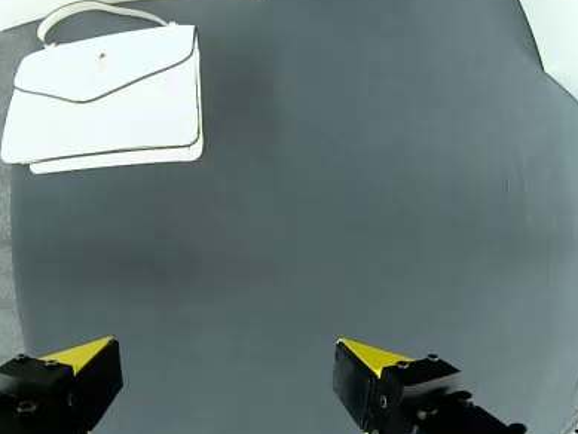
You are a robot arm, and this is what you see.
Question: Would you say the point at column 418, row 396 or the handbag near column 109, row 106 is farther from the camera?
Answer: Probably the handbag near column 109, row 106.

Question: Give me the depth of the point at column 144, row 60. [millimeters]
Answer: Roughly 234 millimeters.

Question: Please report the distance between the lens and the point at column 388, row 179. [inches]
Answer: Roughly 13.6 inches from the viewpoint.

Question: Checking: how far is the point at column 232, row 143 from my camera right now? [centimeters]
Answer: That's 31.3 centimeters.

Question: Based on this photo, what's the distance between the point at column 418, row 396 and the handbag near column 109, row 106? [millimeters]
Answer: I get 286 millimeters.

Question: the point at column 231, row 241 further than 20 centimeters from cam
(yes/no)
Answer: yes

